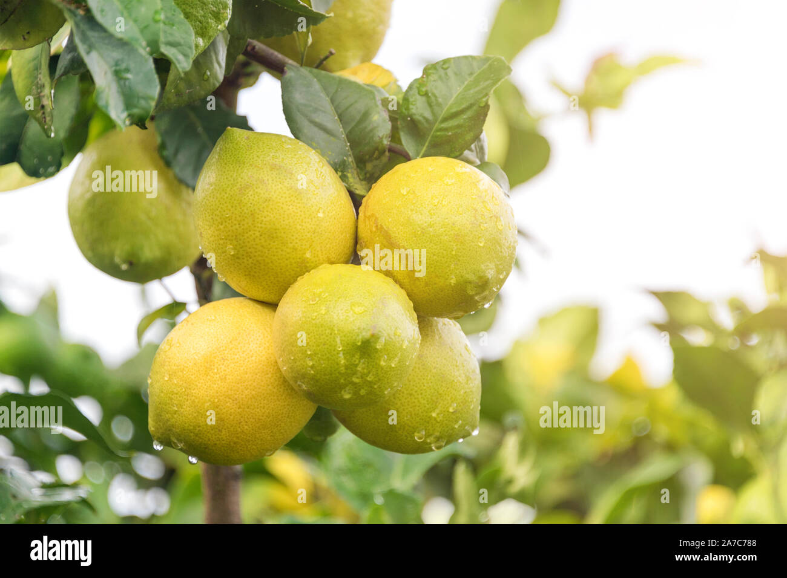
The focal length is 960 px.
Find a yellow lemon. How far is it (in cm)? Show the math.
Location: (270, 213)
Edge pixels: (222, 135), (307, 269)
Apparent size = sqrt((307 - 222)^2 + (269 - 135)^2) = 159 px
Actual size: about 6.6 cm
Distance from the camera = focal length * actual size / apparent size = 960 * 6.6 / 159 = 39.8 cm
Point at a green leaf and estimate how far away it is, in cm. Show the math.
Location: (338, 123)
Edge pixels: (288, 65), (379, 174)
Apparent size = sqrt((379 - 288)^2 + (174 - 65)^2) = 142 px
Actual size: about 6.4 cm
Distance from the camera = focal length * actual size / apparent size = 960 * 6.4 / 142 = 43.3 cm
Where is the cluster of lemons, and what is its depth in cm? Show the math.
Location: (331, 305)
Edge pixels: (149, 415), (504, 201)
Apparent size = sqrt((504 - 149)^2 + (415 - 201)^2) = 415 px
Actual size: about 17.2 cm
Distance from the camera = focal length * actual size / apparent size = 960 * 17.2 / 415 = 39.8 cm
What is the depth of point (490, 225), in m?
0.39
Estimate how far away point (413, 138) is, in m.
0.43
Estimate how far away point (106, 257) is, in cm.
48.9
